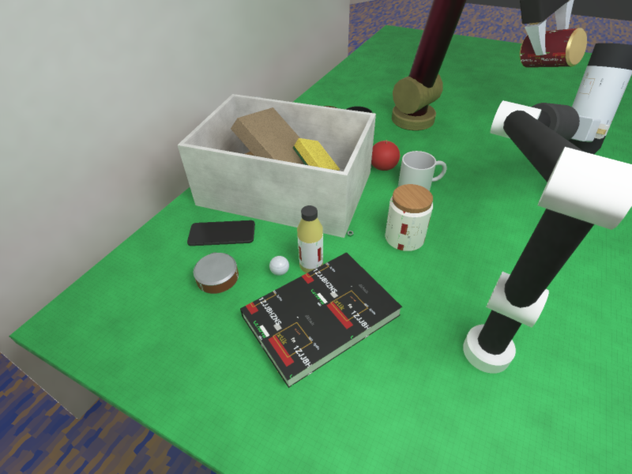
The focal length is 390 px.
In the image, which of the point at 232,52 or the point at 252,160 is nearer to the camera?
the point at 252,160

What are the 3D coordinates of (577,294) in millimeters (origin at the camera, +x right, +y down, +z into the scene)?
(505, 110, 758)

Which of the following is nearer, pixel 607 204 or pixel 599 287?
pixel 607 204

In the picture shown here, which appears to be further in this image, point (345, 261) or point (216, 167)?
point (216, 167)

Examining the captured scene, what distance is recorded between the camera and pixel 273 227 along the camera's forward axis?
909mm

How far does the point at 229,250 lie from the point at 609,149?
1086mm

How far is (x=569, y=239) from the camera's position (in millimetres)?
394

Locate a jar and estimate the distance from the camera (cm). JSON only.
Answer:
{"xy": [408, 216], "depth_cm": 77.3}

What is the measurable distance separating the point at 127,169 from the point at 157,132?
0.464 ft

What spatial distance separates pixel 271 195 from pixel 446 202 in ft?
1.406

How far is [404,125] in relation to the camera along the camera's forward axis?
120.2 centimetres

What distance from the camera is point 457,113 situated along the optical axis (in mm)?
1280

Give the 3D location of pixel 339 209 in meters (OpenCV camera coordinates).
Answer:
(0.049, -0.057, 0.827)

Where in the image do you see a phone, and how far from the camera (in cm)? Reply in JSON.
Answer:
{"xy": [221, 233], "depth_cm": 88.5}

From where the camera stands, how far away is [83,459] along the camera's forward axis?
3.720 ft

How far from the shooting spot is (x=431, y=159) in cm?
95.7

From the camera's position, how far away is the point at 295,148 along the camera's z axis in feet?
3.068

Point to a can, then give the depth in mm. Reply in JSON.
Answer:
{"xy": [216, 272], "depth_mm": 767}

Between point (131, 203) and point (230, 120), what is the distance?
0.385 metres

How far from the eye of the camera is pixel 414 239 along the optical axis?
81.7 centimetres
